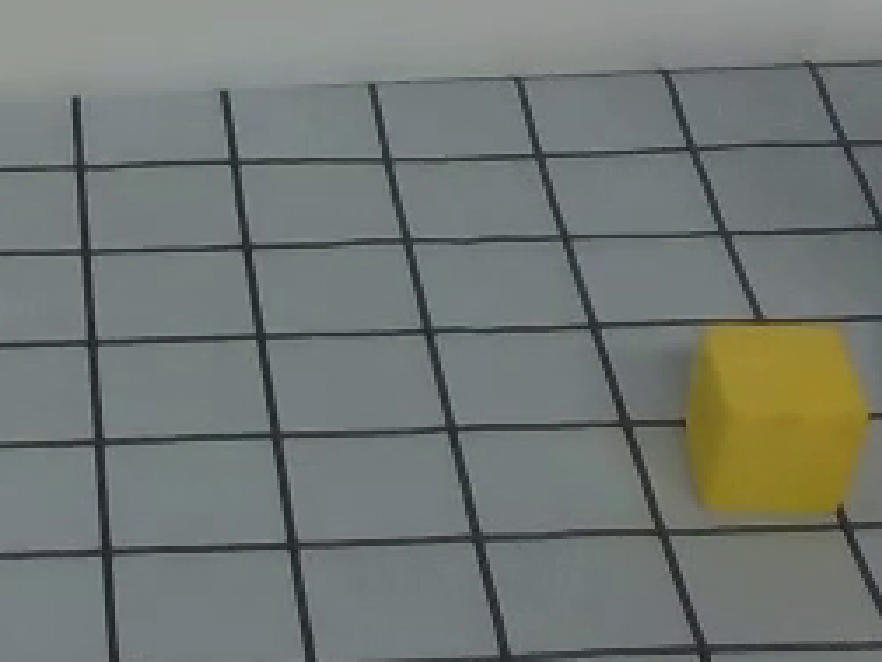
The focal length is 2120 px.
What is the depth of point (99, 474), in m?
0.578
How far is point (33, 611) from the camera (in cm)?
54.0
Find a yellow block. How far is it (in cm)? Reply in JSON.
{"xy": [775, 404], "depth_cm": 55.5}
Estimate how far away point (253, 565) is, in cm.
55.4
